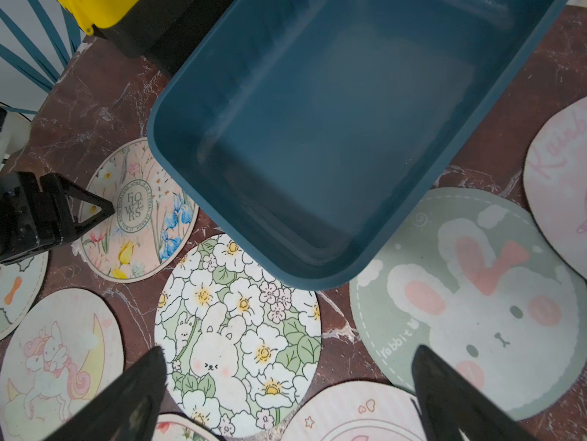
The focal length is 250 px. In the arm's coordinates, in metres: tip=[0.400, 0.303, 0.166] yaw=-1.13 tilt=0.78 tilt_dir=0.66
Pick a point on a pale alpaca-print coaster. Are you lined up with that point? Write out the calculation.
Pale alpaca-print coaster: pixel (64, 355)
Where the gripper would land if lowered vertically: (319, 323)
Gap right in the picture ~ -0.299 m
Gap up in the picture ~ -0.044 m
Picture right, in the arm's axes = (cos(yaw), sin(yaw)) = (cos(-1.13), sin(-1.13)) = (0.427, -0.904)
Picture up, in the arm's axes = (-sin(yaw), cos(yaw)) = (0.904, 0.427)
Move = gap right * picture right + gap up * picture up = -0.299 * (0.427, -0.904) + (-0.044) * (0.904, 0.427) = (-0.167, 0.252) m
New position = tip + move = (0.400, 0.303) + (-0.167, 0.252) = (0.233, 0.555) m
Length of the move = sqrt((-0.167)**2 + 0.252**2) = 0.302 m
Lined up (within 0.02 m)? 0.302 >= 0.02, so no
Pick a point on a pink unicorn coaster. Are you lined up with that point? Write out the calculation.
Pink unicorn coaster: pixel (578, 190)
Where the gripper would land if lowered vertically: (319, 323)
Gap right in the picture ~ 0.222 m
Gap up in the picture ~ 0.104 m
Picture right, in the arm's axes = (cos(yaw), sin(yaw)) = (cos(-1.13), sin(-1.13)) = (0.427, -0.904)
Picture up, in the arm's axes = (-sin(yaw), cos(yaw)) = (0.904, 0.427)
Move = gap right * picture right + gap up * picture up = 0.222 * (0.427, -0.904) + 0.104 * (0.904, 0.427) = (0.189, -0.156) m
New position = tip + move = (0.400, 0.303) + (0.189, -0.156) = (0.589, 0.147) m
Length of the move = sqrt(0.189**2 + (-0.156)**2) = 0.245 m
Lined up (within 0.02 m)? 0.245 >= 0.02, so no
